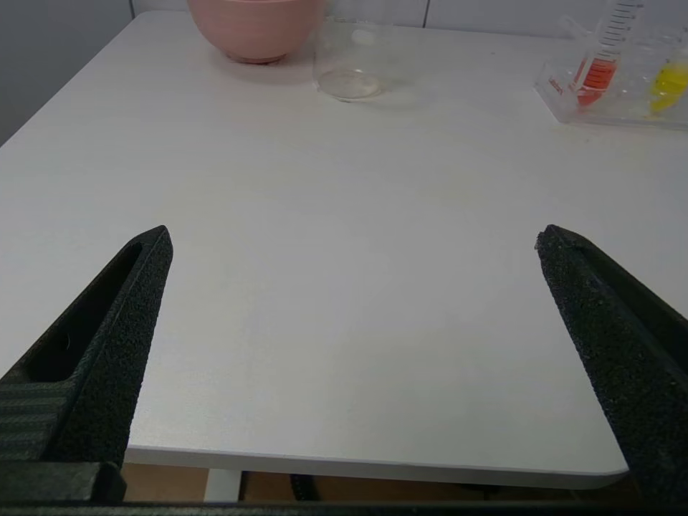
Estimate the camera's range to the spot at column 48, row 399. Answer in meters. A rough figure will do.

roughly 0.07 meters

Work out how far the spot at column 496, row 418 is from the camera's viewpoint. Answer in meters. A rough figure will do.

roughly 0.23 meters

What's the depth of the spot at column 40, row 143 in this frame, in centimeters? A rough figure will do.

roughly 37 centimeters

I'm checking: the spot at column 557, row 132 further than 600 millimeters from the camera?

no

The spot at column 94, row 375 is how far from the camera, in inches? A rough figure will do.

roughly 3 inches

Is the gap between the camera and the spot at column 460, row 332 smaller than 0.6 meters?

yes

